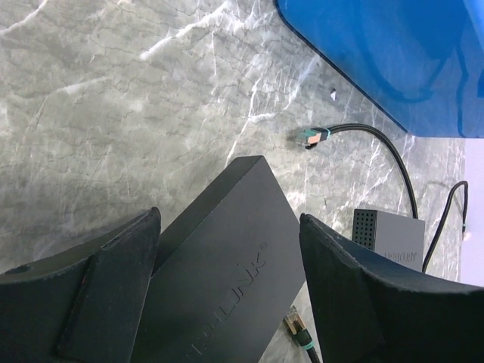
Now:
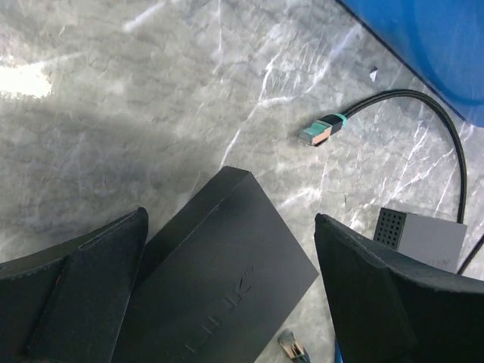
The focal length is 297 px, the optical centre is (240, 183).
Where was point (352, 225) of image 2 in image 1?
[334, 226]
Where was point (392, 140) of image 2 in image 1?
[355, 149]
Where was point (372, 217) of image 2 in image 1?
[348, 218]
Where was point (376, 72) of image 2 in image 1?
[335, 93]
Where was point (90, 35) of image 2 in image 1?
[114, 62]
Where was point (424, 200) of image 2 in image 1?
[387, 202]
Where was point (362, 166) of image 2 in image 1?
[335, 172]
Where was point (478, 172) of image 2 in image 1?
[424, 176]
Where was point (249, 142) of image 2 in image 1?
[244, 152]
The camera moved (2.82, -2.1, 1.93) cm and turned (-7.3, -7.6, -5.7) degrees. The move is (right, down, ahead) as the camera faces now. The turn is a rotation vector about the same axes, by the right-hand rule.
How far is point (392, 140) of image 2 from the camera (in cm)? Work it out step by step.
Same point in image 1: (355, 149)
Lens distortion: small
Without the rotation = (355, 149) rotated by (7.3, 7.6, 5.7) degrees = (411, 121)
Disparity in x = 411 - 392 = 19 px
Pixels from centre = 411 - 240 = 171 px
Depth = (focal length · move right - pixels from centre · move ahead) / disparity = (297 · 2.82 - 171 · 1.93) / 19 = (837.54 - 330.03) / 19 = 507.51 / 19 = 26.7 cm
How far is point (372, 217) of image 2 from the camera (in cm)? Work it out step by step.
Same point in image 1: (348, 218)
Lens distortion: small
Without the rotation = (348, 218) rotated by (7.3, 7.6, 5.7) degrees = (391, 194)
Disparity in y = 194 - 217 = -23 px
Pixels from centre = 194 - 183 = 11 px
Depth = (focal length · move down - pixels from centre · move ahead) / disparity = (297 · (-2.1) - 11 · 1.93) / (-23) = (-623.7 - 21.23) / (-23) = -644.93 / (-23) = 28.0 cm
